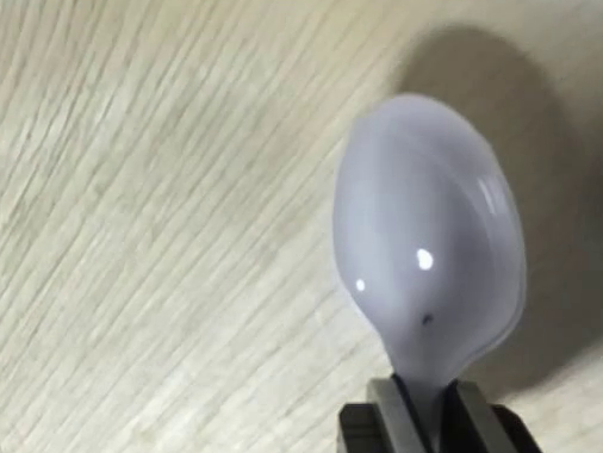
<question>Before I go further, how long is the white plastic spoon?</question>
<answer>5.3 centimetres</answer>
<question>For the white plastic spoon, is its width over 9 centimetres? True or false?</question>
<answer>false</answer>
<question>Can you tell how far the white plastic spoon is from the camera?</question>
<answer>15.9 centimetres</answer>
